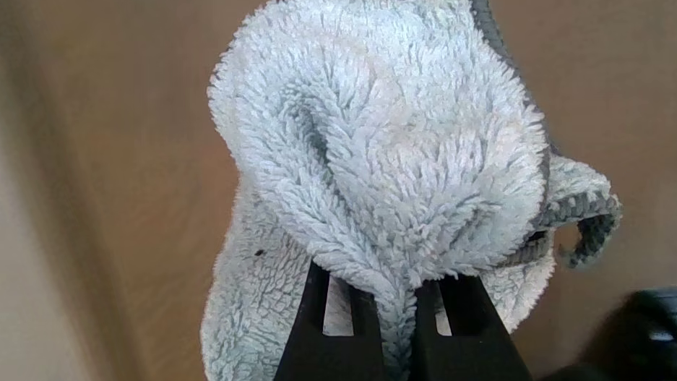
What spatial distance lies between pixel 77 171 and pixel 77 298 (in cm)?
12.4

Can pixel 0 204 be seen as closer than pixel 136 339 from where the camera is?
Yes

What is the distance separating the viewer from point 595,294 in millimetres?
520

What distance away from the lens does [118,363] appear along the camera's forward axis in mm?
500

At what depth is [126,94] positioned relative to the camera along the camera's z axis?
1.431 feet

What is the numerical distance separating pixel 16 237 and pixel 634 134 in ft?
1.916

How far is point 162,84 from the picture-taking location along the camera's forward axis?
438mm

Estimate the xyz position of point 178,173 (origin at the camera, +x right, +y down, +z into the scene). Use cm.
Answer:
(-15.6, -1.6, 46.2)

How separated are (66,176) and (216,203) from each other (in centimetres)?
13.8

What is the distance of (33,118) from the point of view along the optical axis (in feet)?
1.352

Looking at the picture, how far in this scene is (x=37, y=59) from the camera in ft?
1.364

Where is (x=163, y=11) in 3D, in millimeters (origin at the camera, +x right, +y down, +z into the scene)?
(-155, -158, 427)

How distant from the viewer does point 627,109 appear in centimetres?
46.3

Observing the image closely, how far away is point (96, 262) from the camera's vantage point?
0.475m

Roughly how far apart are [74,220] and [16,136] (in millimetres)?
92

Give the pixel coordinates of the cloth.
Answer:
(385, 143)
